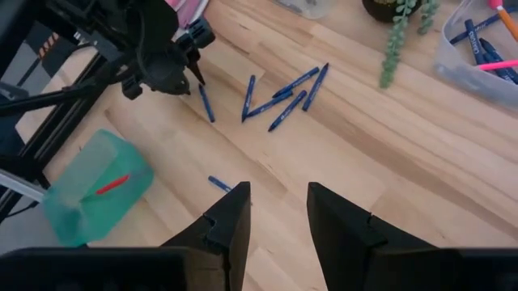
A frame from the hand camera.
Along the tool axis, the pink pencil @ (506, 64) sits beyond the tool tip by 23 centimetres.
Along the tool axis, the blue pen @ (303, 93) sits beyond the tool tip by 33 centimetres.
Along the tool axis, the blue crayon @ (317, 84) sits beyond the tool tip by 33 centimetres.
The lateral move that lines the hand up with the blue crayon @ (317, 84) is 9 centimetres right.
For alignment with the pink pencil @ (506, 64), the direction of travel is right.
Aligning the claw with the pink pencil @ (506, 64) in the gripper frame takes 29 centimetres right and 4 centimetres up.
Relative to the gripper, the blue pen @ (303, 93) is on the right.
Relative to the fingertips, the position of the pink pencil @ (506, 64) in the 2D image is higher.
